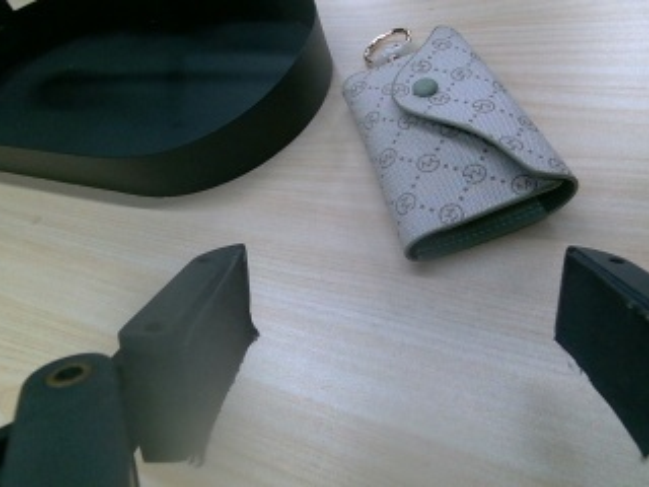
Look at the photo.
Operator: Give the depth of the surface at column 78, row 311 relative to the camera. I need it in centimeters. Reply in plain English.
Robot: In camera coordinates, the surface at column 78, row 311 has a depth of 20.6 centimeters.
Operator: Range to the surface at column 574, row 21 (centimeters)? Reply in plain English.
Robot: As far as I can tell, the surface at column 574, row 21 is 21.4 centimeters from the camera.
Operator: Is the black oval tray at column 187, row 167 nearer to the camera than the grey key pouch at column 457, row 143, or the other way round? Reply in plain English.
Robot: In the depth comparison of the grey key pouch at column 457, row 143 and the black oval tray at column 187, row 167, the closer one is the grey key pouch.
Operator: How far does the camera sit from the surface at column 392, row 443 (centimeters)? Reply in plain English.
Robot: The scene depth at the surface at column 392, row 443 is 13.6 centimeters.
